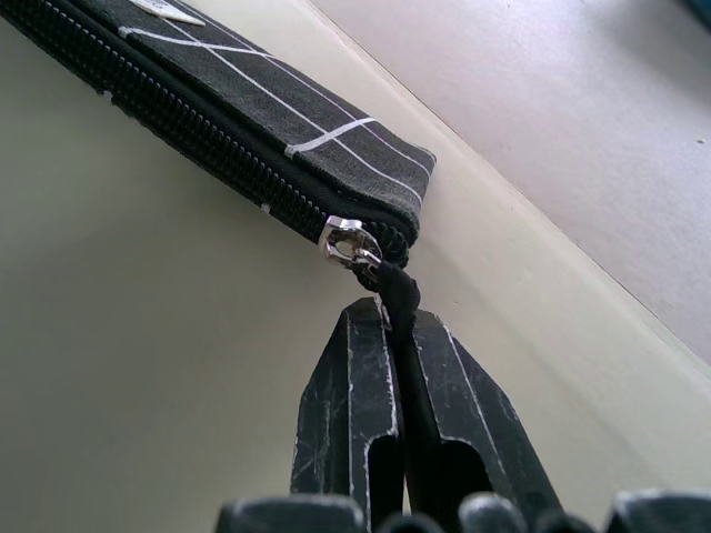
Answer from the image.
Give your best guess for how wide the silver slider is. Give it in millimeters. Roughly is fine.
13mm
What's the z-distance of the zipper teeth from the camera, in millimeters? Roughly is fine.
87mm
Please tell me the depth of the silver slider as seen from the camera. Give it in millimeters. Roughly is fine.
89mm
